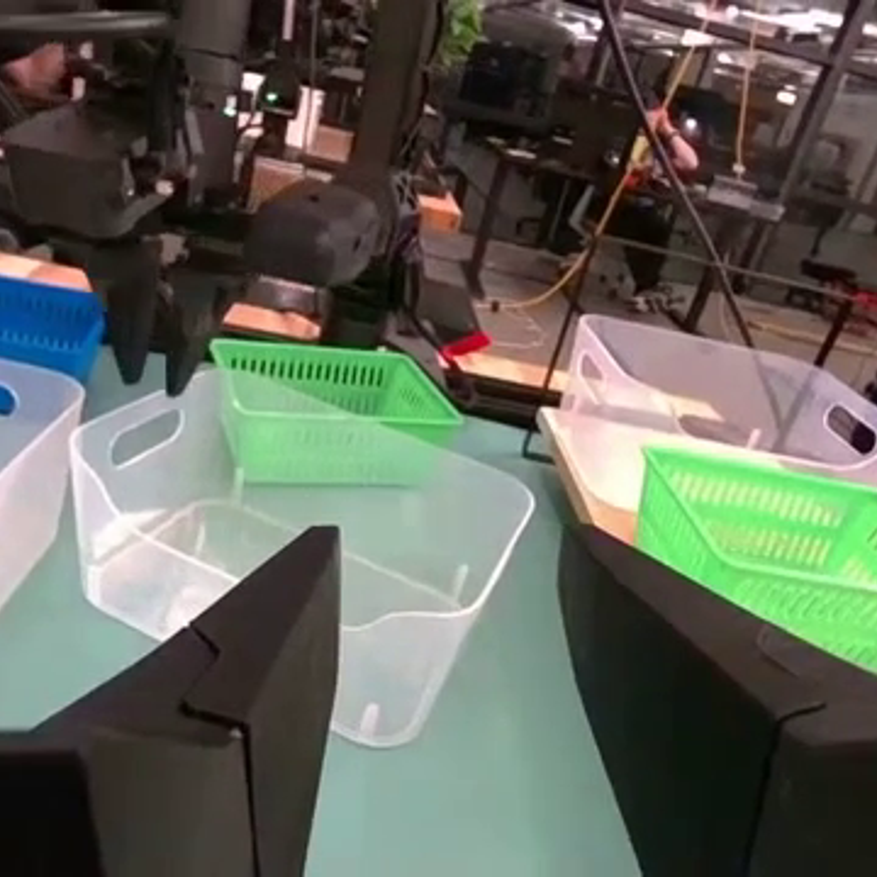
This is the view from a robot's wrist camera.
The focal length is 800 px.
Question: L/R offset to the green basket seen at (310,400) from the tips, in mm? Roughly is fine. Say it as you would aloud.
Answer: Left by sixty-four millimetres

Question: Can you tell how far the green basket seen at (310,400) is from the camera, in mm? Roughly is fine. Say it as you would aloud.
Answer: Four hundred sixty-one millimetres

